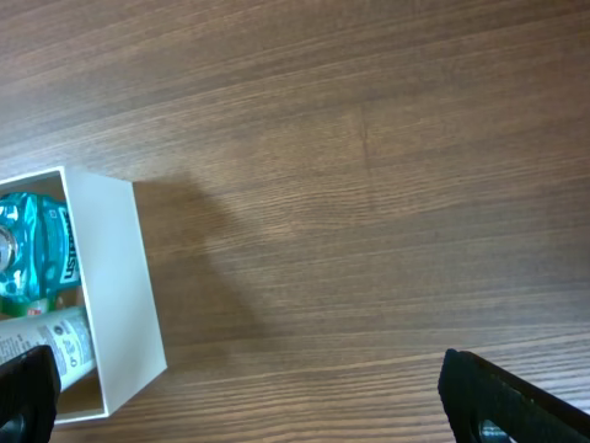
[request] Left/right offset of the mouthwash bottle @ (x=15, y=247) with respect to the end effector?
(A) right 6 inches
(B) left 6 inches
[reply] B
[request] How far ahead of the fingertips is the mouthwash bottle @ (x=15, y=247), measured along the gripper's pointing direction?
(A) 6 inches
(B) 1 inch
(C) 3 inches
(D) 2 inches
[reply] A
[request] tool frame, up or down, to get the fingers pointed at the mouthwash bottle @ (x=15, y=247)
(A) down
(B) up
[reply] A
